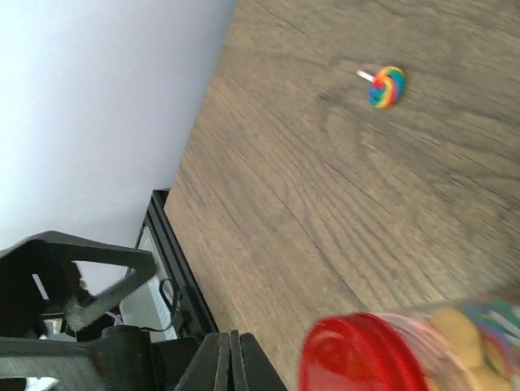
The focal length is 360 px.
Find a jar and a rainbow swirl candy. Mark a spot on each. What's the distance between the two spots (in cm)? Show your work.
Jar: pixel (393, 378), depth ≈ 10.6 cm
Rainbow swirl candy: pixel (386, 88), depth ≈ 24.7 cm
Offset across the image ≈ 15.1 cm
Depth offset = 24.7 − 10.6 = 14.1 cm
Straight-line distance = √(offset across the image² + depth offset²) = √(15.1² + 14.1²) = 20.7 cm
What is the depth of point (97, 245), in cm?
22.0
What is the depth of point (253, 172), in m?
0.388
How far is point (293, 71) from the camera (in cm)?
33.8
